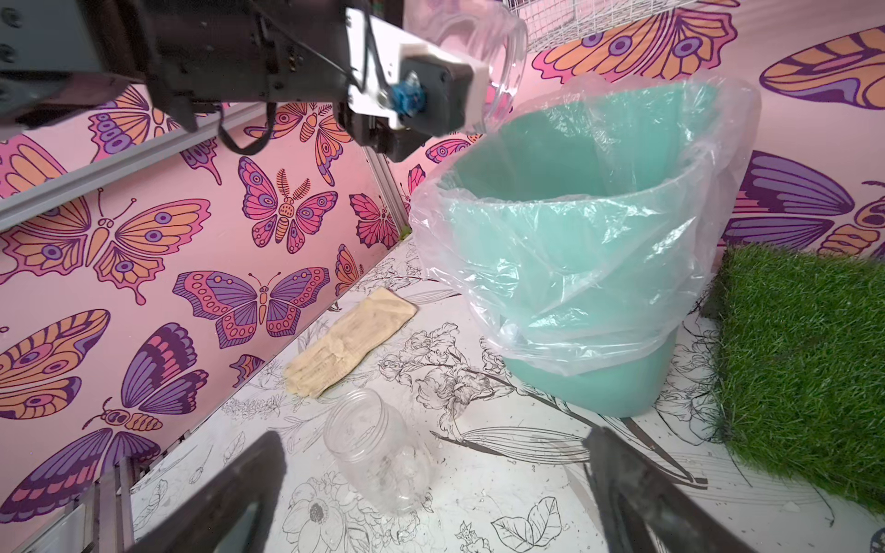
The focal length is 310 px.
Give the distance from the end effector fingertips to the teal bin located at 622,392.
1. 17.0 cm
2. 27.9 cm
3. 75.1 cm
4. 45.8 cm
2. 27.9 cm

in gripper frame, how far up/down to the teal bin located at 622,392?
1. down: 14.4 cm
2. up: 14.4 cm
1. down: 14.4 cm

